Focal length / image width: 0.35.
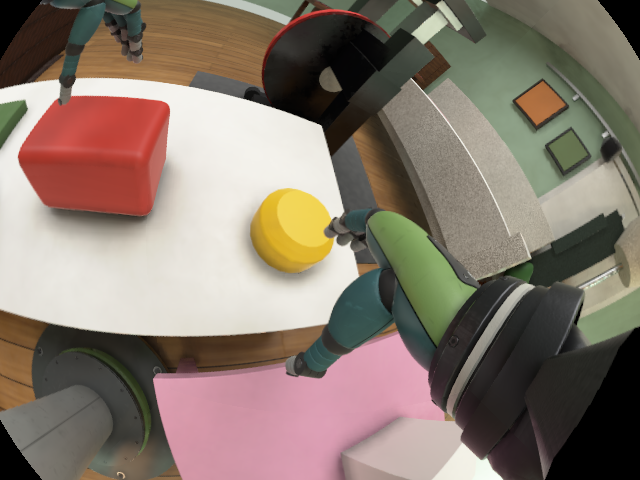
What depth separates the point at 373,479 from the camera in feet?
0.545

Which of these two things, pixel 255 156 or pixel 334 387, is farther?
pixel 255 156

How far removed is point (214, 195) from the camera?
34.3 cm

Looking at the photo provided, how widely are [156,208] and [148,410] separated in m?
0.549

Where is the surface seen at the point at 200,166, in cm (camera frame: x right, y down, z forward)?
(-21.7, -13.3, 34.6)

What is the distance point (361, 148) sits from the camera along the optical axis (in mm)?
1629

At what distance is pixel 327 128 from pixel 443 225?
0.853 meters

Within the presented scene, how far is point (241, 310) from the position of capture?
0.296m

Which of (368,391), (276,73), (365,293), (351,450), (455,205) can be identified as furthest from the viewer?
(455,205)

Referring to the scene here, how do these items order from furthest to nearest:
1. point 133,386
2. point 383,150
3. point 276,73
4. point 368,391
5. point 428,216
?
point 383,150, point 428,216, point 276,73, point 133,386, point 368,391

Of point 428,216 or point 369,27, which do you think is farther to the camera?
point 428,216

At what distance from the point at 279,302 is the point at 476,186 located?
1.156 meters

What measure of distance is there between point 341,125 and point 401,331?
743 millimetres

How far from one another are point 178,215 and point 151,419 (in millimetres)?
588

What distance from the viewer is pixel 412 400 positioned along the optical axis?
34.4 centimetres

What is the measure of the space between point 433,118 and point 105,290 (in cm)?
165.5

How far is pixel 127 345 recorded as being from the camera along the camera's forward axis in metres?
0.395

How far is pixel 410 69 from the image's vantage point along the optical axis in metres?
0.483

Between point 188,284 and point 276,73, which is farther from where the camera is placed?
point 276,73

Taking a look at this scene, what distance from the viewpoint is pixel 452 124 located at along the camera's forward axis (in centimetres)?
180.6

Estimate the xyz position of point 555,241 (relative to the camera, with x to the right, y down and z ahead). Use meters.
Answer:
(1.919, 0.012, 1.064)

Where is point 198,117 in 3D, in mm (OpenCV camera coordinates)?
(-266, -268, 382)

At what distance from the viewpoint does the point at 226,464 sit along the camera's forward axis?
15.1cm
